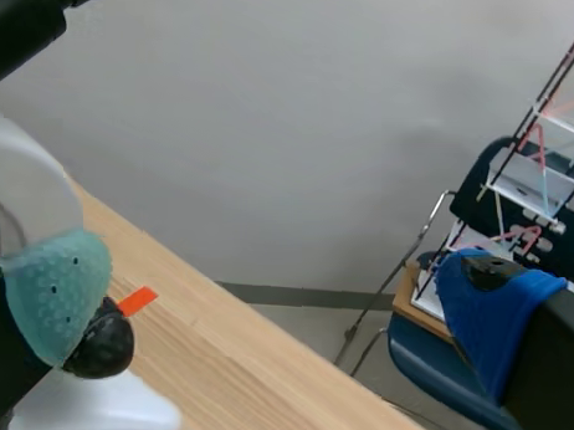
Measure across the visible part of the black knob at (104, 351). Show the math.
Real size: about 4.3 cm
Opposite edges: (88, 378), (125, 317)
Size in the image = sqrt((125 - 88)^2 + (378 - 317)^2) = 71 px
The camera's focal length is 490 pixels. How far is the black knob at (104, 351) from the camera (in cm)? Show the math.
Depth = focal length * real size / size in the image = 490 * 4.3 / 71 = 29.7 cm
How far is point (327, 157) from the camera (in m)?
1.284
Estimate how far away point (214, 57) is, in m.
1.022
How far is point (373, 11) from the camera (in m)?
1.052
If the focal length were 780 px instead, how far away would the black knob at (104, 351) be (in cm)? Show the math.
Depth = focal length * real size / size in the image = 780 * 4.3 / 71 = 47.2 cm
